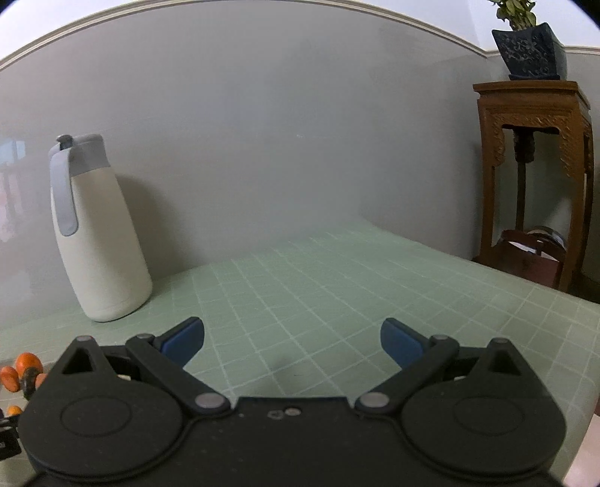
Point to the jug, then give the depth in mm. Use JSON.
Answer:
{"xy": [98, 232], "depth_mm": 297}

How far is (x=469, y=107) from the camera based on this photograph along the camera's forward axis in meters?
0.685

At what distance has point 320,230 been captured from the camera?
57.4cm

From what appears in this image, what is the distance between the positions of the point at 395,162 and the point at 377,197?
10.2 cm

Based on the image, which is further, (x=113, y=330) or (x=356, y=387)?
(x=113, y=330)

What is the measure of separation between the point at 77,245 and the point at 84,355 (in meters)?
0.308

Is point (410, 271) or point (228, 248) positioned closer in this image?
point (410, 271)

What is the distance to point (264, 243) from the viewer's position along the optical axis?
535 mm

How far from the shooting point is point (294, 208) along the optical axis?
0.541 m

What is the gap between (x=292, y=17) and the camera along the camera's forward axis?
1.389ft

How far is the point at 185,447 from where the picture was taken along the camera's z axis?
0.134 ft

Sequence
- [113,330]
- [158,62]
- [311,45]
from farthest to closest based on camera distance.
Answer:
[311,45], [158,62], [113,330]

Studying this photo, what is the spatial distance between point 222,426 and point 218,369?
0.203 meters

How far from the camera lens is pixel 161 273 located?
46.8 cm

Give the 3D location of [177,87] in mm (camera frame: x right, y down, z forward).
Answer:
(-202, -293, 394)

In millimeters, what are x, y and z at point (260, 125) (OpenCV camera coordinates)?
(-60, -239, 472)

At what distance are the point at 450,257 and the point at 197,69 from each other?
0.526m

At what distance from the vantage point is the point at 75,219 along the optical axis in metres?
0.244
